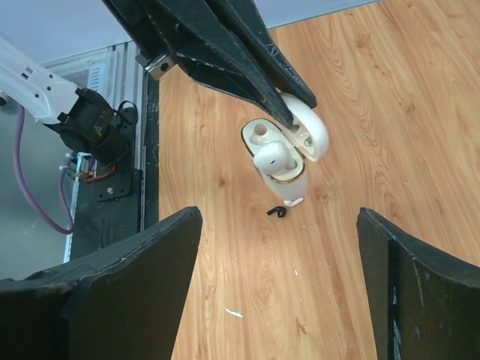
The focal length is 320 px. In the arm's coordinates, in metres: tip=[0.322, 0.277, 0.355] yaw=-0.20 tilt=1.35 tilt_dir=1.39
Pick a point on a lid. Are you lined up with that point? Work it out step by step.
Lid: at (306, 135)
Going straight down, the gripper lands at: (311, 301)
Gap right in the picture ≈ 0.015 m
Gap up in the picture ≈ 0.047 m
Picture right, in the arm's axes = (cos(yaw), sin(yaw)) = (cos(-0.20), sin(-0.20)) = (0.980, -0.199)
Picture up, in the arm's axes = (-sin(yaw), cos(yaw)) = (0.199, 0.980)
Move = gap right * picture right + gap up * picture up = 0.015 * (0.980, -0.199) + 0.047 * (0.199, 0.980) = (0.024, 0.043) m
Target = tip + move = (0.322, 0.277) + (0.024, 0.043) = (0.346, 0.320) m
Distance to move = sqrt(0.024^2 + 0.043^2) = 0.049 m
Lined up (within 0.02 m)? 0.049 >= 0.02, so no
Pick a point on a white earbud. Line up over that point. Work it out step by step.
White earbud: at (272, 159)
Going straight down, the gripper lands at: (311, 301)
Gap right in the picture ≈ -0.002 m
Gap up in the picture ≈ 0.031 m
Picture right, in the arm's axes = (cos(yaw), sin(yaw)) = (cos(-0.20), sin(-0.20)) = (0.980, -0.199)
Picture up, in the arm's axes = (-sin(yaw), cos(yaw)) = (0.199, 0.980)
Move = gap right * picture right + gap up * picture up = -0.002 * (0.980, -0.199) + 0.031 * (0.199, 0.980) = (0.004, 0.031) m
Target = tip + move = (0.322, 0.277) + (0.004, 0.031) = (0.326, 0.308) m
Distance to move = sqrt(0.004^2 + 0.031^2) = 0.031 m
Lined up before moving (within 0.02 m)? 0.031 >= 0.02, so no
